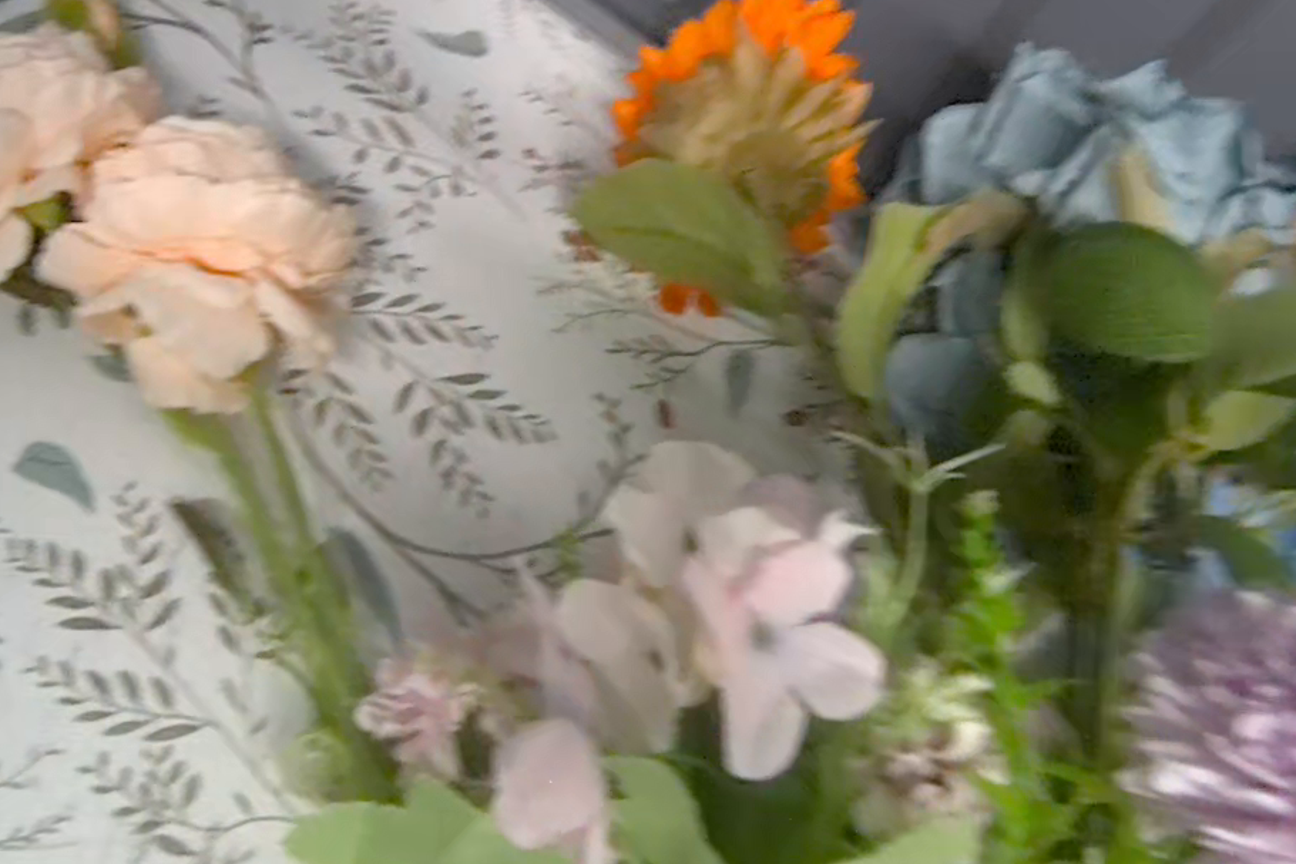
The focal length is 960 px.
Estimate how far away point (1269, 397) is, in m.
0.250
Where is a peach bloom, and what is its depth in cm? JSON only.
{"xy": [6, 107], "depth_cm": 22.7}
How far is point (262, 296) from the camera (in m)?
0.238
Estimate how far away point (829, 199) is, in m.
0.351
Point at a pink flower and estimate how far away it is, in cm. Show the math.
Position in the image: (547, 766)
Edges: (495, 819), (608, 808)
Size in the image = sqrt((608 - 495)**2 + (819 - 808)**2) = 114 px
Real size ~ 2.0 cm
Depth = focal length * real size / size in the image = 960 * 2.0 / 114 = 16.8 cm
